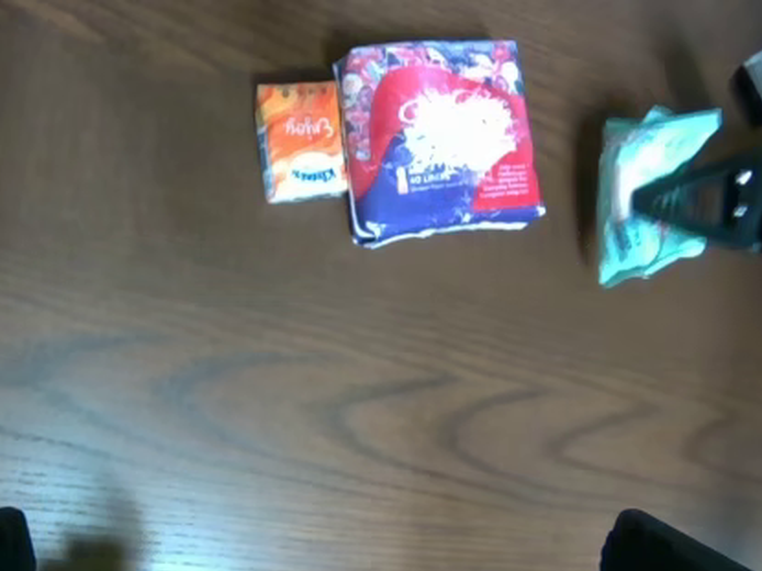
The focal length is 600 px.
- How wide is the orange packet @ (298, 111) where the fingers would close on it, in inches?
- It measures about 2.1 in.
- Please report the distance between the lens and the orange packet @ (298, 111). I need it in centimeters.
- That's 38.9 cm.
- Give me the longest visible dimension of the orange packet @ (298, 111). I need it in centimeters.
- 7.4 cm or so.
